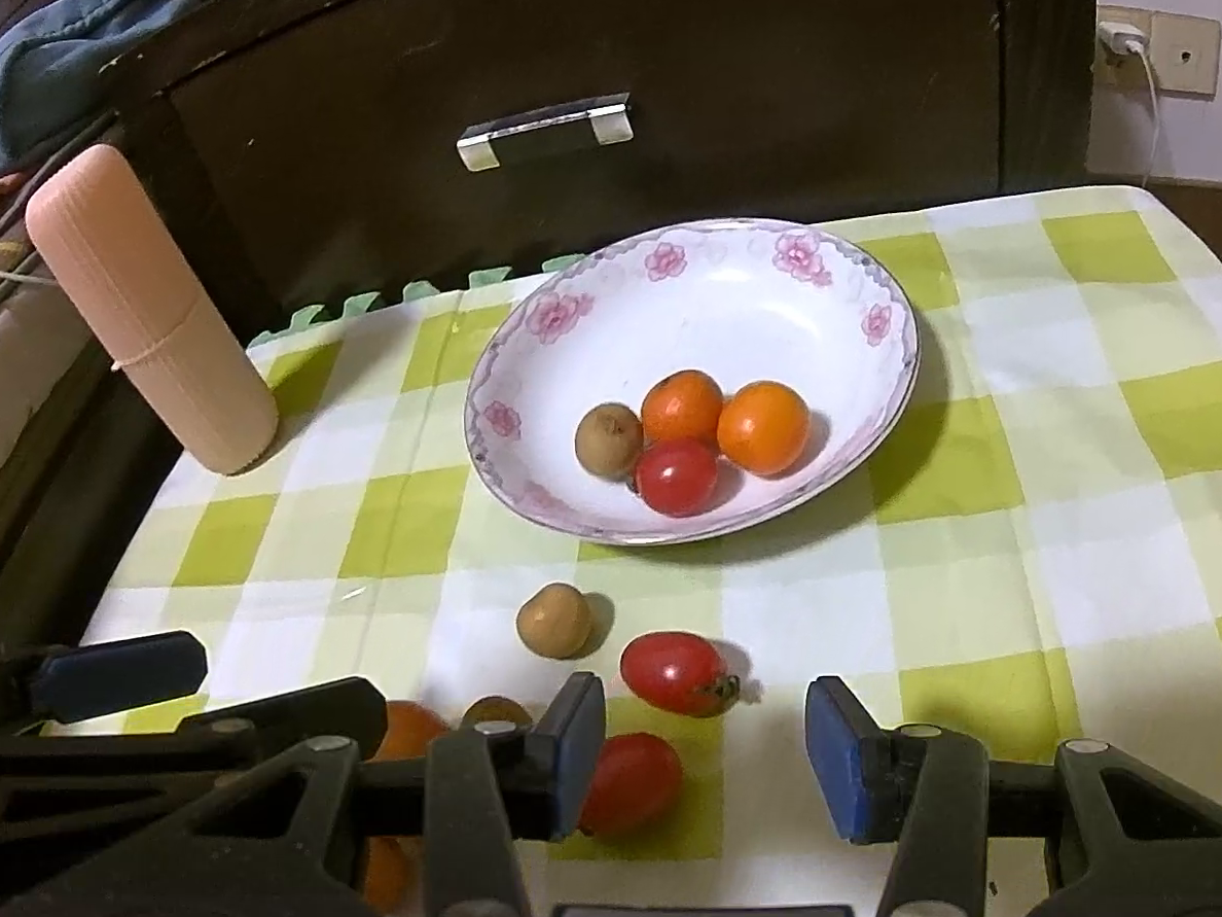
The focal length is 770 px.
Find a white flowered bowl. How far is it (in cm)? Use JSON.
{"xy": [738, 300], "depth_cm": 34.2}
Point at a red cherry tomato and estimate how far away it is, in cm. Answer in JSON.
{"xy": [675, 475], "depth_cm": 26.5}
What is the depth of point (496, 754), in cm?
9.6
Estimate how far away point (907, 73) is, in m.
0.31
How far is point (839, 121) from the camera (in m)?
0.34
